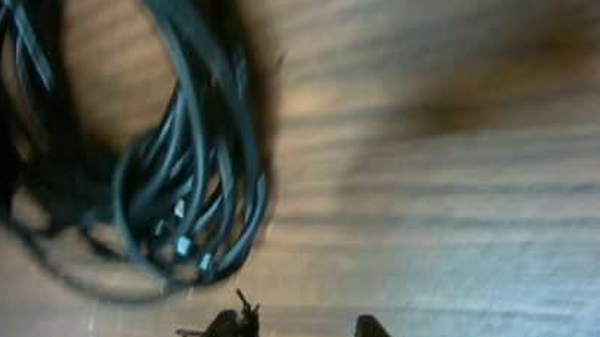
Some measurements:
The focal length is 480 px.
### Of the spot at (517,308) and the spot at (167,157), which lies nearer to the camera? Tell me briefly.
Should be the spot at (517,308).

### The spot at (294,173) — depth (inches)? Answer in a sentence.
It's roughly 5.7 inches from the lens.

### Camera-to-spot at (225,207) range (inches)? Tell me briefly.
About 6.2 inches.

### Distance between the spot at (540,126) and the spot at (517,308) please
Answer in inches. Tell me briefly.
About 2.0 inches.

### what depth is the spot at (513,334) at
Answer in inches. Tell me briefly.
Approximately 5.3 inches.

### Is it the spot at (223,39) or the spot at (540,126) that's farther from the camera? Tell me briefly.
the spot at (223,39)

